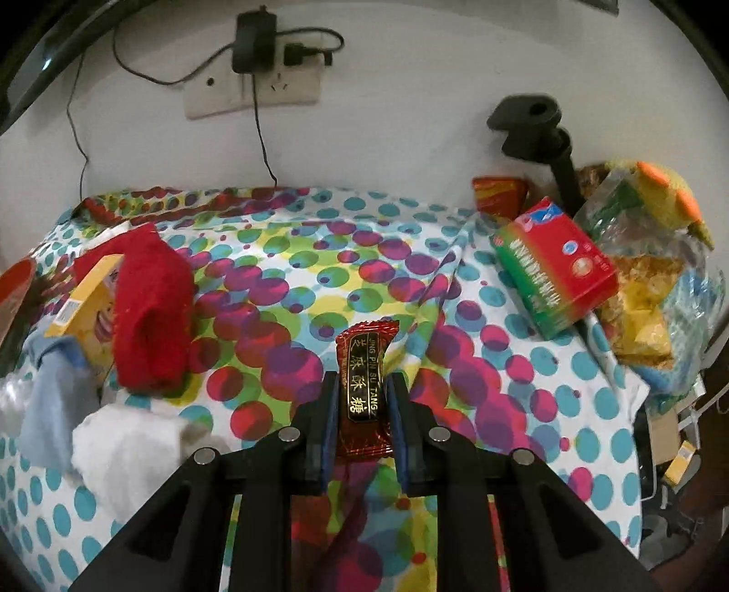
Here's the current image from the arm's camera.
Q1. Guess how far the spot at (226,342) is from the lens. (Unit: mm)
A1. 164 millimetres

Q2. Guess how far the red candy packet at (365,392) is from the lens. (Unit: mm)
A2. 108 millimetres

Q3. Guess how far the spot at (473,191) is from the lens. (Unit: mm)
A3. 306 millimetres

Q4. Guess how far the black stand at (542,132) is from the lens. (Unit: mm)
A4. 183 millimetres

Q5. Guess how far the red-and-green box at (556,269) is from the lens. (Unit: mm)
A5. 169 millimetres

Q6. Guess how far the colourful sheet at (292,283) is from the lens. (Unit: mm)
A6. 205 millimetres

